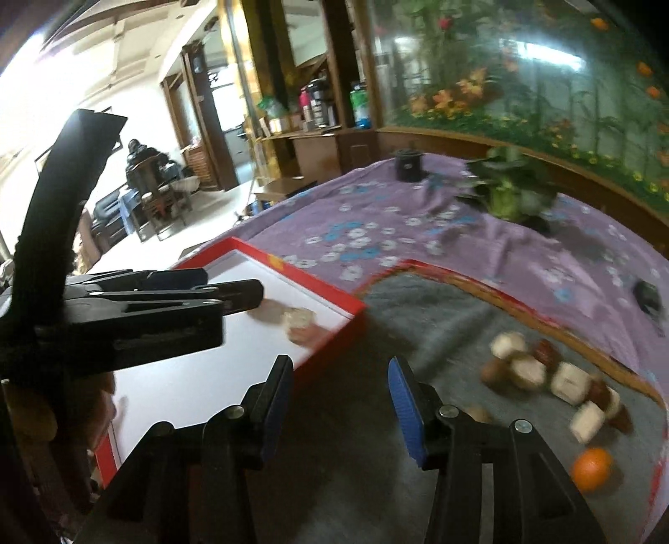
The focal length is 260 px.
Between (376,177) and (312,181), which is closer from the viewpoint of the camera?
(376,177)

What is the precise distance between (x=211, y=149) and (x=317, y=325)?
3825mm

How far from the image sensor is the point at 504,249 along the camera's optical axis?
27.6cm

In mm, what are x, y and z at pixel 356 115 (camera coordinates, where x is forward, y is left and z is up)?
(1252, -113, 1078)

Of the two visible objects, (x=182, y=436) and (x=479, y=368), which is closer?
(x=182, y=436)

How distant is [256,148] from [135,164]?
1.592 meters

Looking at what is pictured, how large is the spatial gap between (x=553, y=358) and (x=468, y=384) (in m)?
0.079

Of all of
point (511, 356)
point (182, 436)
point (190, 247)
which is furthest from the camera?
point (190, 247)

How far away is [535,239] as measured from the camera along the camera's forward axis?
0.898ft

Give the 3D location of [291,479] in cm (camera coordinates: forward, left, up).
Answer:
(13.7, 3.0, -12.0)

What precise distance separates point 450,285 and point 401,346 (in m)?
0.085

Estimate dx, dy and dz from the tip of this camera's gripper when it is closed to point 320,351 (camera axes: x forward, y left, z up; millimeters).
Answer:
(49, 13, -1)

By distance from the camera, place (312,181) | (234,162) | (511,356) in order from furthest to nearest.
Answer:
1. (234,162)
2. (312,181)
3. (511,356)

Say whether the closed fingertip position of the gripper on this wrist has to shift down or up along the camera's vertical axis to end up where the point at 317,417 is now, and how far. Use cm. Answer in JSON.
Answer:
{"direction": "down", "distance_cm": 4.9}

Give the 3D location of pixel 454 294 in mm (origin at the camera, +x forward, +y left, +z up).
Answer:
(230, -113, 3)

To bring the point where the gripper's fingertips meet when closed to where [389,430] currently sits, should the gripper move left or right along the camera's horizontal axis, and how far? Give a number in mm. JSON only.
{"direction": "right", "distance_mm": 34}

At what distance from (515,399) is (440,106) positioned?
1.381m

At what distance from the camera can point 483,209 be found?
35.9 cm

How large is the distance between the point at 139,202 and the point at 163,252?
44.47 inches

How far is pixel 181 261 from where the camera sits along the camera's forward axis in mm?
366

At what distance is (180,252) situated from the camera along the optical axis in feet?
6.934

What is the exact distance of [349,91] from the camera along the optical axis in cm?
121.5

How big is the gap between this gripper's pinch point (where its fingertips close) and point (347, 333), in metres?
0.068

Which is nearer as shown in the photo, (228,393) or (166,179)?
(228,393)

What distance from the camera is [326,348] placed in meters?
0.182

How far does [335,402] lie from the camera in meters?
0.176

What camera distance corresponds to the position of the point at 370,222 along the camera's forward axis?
37.1 centimetres
